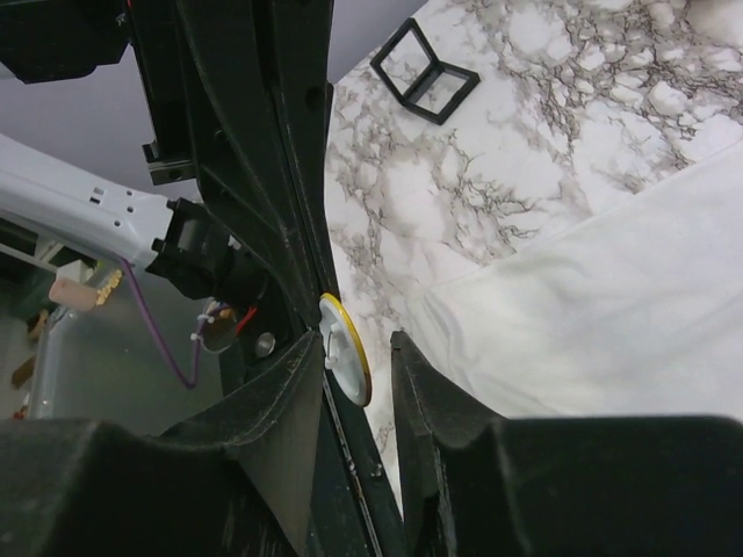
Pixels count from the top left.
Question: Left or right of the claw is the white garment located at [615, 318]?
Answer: Right

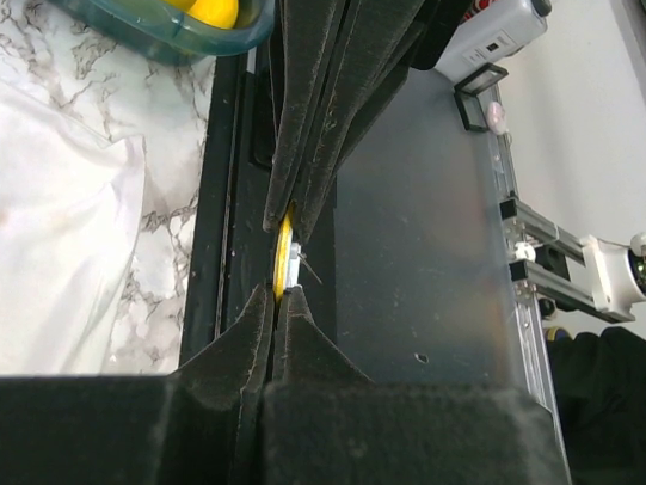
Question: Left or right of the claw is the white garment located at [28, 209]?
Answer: Left

